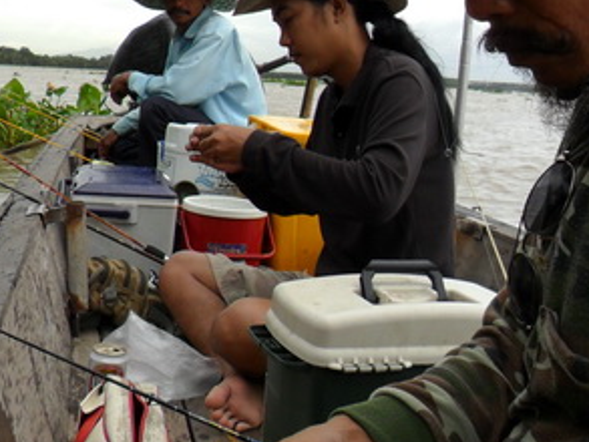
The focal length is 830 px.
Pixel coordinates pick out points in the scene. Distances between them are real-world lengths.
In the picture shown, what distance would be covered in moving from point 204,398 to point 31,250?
856mm

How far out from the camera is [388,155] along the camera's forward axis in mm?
2567

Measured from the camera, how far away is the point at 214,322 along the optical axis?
10.1 ft

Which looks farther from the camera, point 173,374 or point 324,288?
point 173,374

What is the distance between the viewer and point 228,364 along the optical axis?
3.07 metres

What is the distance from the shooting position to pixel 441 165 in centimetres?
285

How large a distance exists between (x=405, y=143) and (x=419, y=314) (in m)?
0.58

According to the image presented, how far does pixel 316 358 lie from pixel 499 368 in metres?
0.77

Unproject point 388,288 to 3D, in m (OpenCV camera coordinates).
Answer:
(0.26, 0.19, 2.39)

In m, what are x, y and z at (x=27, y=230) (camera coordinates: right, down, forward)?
(-1.00, 0.03, 3.09)

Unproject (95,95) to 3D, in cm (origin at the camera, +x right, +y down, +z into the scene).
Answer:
(-357, -225, 1460)

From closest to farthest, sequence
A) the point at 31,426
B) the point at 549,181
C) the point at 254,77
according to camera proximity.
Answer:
the point at 549,181, the point at 31,426, the point at 254,77

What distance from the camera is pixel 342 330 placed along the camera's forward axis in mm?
2193

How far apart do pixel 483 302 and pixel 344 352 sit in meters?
0.42

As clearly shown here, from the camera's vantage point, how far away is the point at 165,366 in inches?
130

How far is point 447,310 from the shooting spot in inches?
89.4

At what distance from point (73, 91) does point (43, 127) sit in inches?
831

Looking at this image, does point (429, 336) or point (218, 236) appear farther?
point (218, 236)

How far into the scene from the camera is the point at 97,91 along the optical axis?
14.9 meters

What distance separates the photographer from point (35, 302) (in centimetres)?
270

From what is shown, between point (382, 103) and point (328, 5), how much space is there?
1.48 ft

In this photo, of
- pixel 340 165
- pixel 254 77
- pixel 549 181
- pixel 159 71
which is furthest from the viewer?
pixel 159 71
